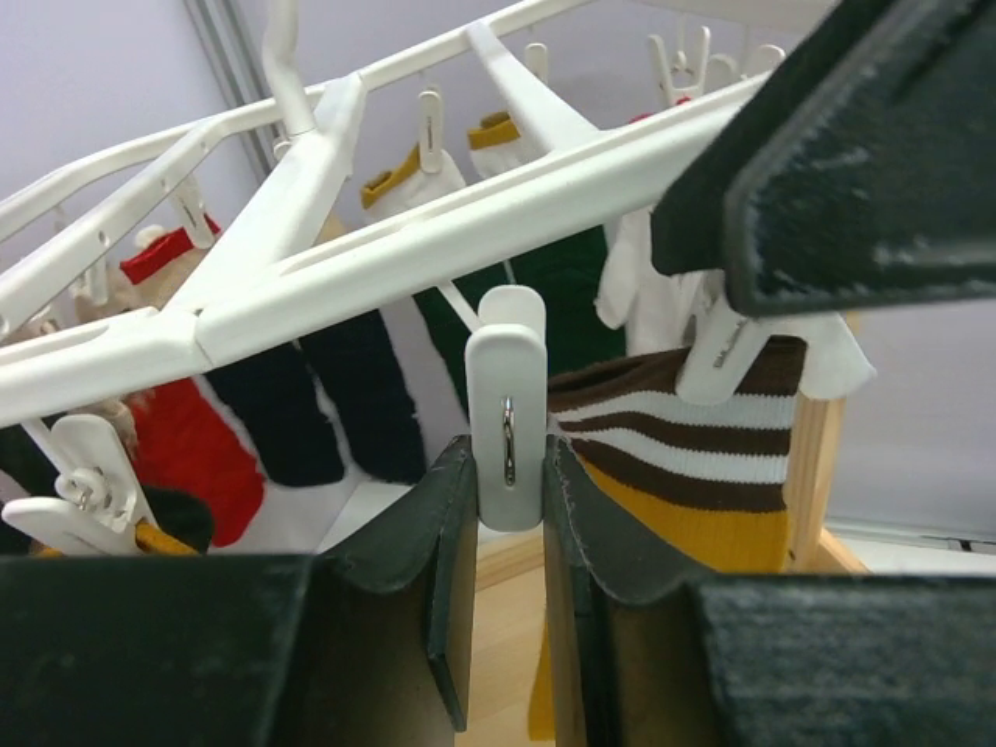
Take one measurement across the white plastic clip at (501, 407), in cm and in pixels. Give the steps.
Real size ~ 1.4 cm
Endpoints: (469, 407), (545, 407)
Size in pixels = 545 - 469 = 76 px
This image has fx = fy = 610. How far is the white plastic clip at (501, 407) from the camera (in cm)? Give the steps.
Distance = focal length * real size / size in pixels = 610 * 1.4 / 76 = 11.2 cm
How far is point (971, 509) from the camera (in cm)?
57.8
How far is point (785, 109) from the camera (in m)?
0.071
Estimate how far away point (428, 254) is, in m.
0.118
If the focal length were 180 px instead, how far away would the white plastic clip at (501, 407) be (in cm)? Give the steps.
Distance = focal length * real size / size in pixels = 180 * 1.4 / 76 = 3.3 cm
